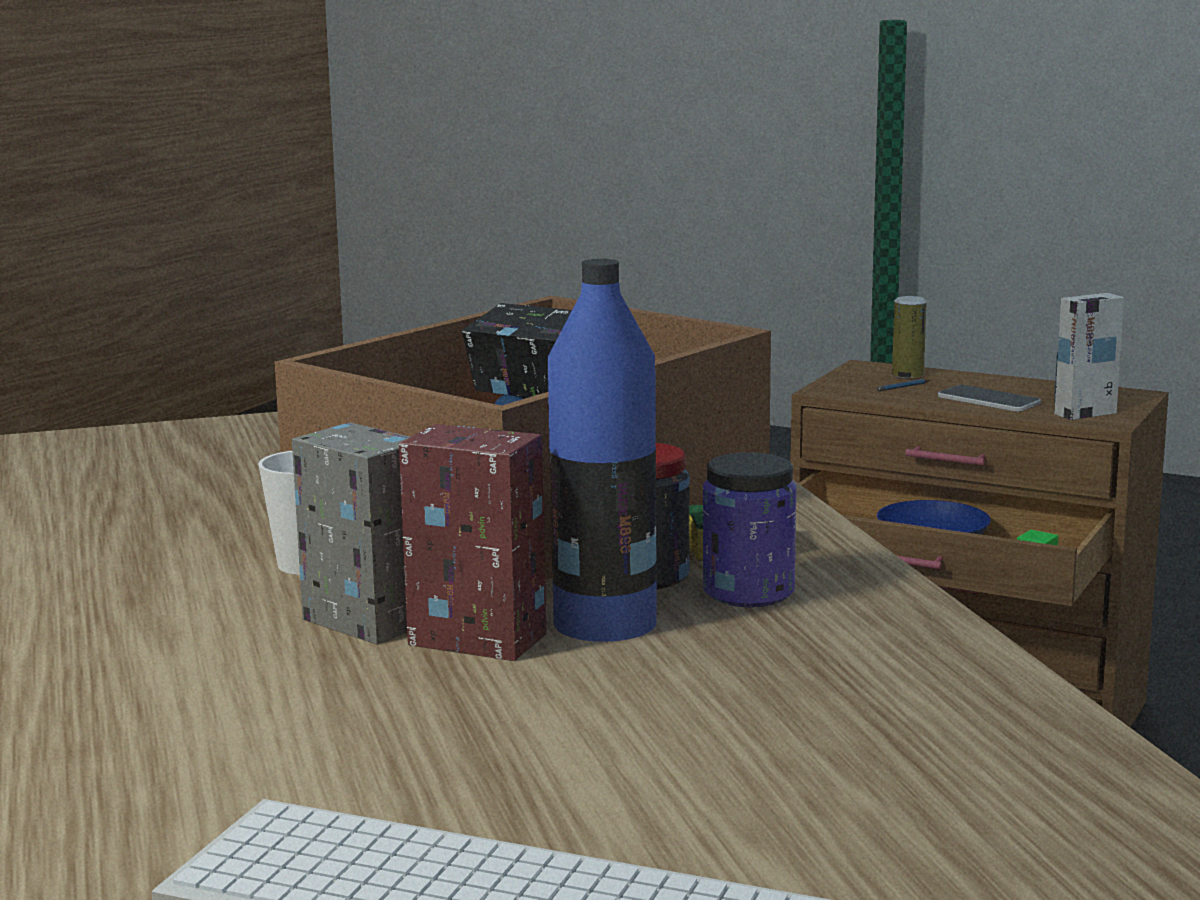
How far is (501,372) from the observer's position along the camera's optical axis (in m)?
1.878

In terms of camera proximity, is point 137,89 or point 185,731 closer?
point 185,731

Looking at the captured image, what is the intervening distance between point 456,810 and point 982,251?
11.504ft

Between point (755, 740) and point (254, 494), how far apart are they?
78.0 cm

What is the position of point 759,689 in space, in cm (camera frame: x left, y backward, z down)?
(-12.4, -145.7, 18.6)

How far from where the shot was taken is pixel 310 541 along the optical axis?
1.581 metres

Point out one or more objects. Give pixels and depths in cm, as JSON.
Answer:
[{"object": "jar", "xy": [749, 529], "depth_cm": 160.2}, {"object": "box", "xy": [473, 540], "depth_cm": 150.1}]

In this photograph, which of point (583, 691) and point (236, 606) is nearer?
point (583, 691)

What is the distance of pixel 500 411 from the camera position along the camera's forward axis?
161.7 cm

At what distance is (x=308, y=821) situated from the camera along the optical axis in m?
1.218

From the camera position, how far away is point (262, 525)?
186.3cm

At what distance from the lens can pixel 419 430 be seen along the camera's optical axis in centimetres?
169.0

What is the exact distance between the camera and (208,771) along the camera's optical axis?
1330 mm

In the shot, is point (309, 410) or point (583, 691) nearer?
point (583, 691)

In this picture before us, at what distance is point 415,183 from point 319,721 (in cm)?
397.3

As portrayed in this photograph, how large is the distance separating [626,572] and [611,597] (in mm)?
24

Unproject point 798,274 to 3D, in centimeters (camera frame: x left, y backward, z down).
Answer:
(-50.7, -478.2, -44.8)

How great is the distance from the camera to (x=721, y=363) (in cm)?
185.2
